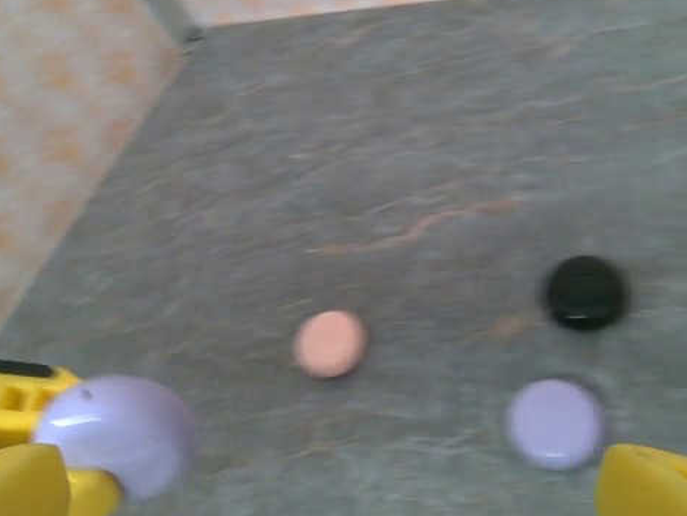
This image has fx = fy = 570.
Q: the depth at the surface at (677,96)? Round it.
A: 42 cm.
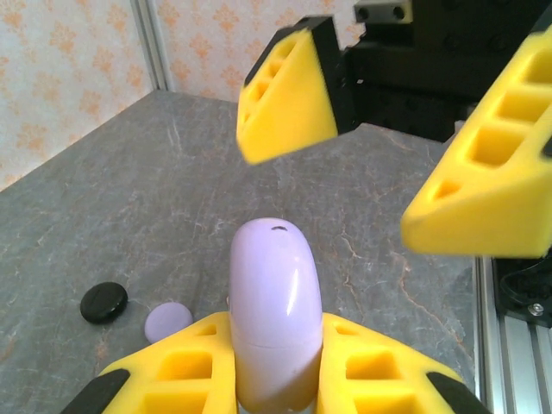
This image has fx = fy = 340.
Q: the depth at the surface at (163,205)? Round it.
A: 51 cm.
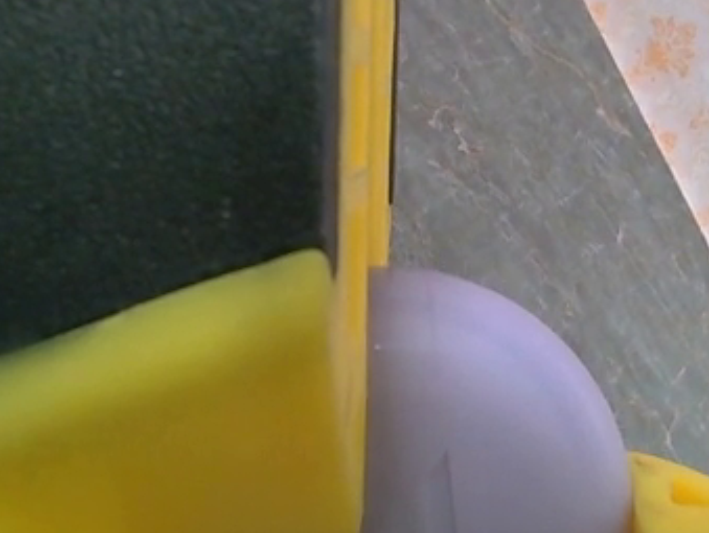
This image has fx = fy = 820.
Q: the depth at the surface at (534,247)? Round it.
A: 52 cm.
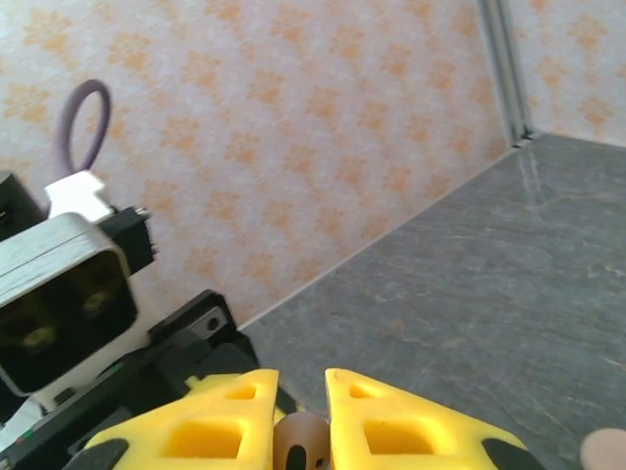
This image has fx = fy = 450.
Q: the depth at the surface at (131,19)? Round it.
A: 56 cm.
